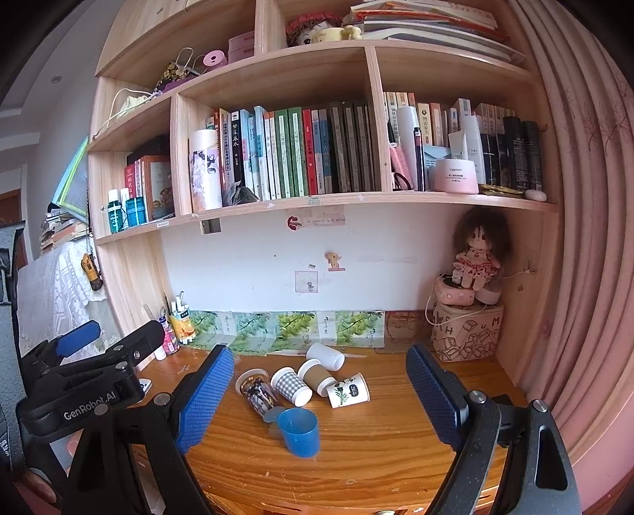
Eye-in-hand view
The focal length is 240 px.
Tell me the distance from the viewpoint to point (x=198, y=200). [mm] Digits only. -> 419
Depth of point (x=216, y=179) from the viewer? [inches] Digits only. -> 16.9
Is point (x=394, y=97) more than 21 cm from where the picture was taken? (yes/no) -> Yes
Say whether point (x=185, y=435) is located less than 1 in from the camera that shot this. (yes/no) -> No
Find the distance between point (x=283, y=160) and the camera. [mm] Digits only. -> 483
